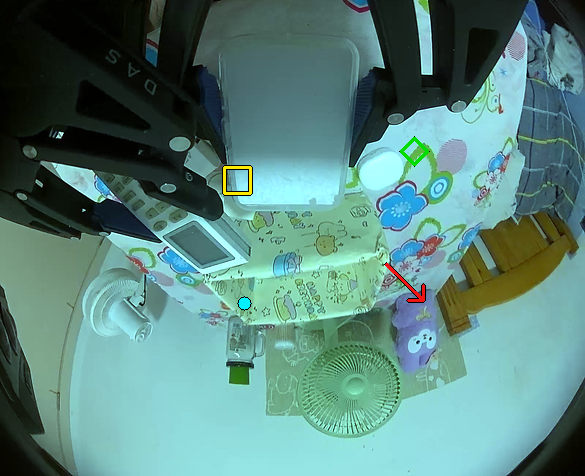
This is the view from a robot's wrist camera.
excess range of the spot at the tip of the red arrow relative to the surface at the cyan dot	0.18 m.
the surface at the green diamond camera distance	0.23 m.
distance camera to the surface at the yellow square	0.10 m.
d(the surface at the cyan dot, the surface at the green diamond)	0.31 m.
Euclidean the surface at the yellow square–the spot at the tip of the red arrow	0.58 m.
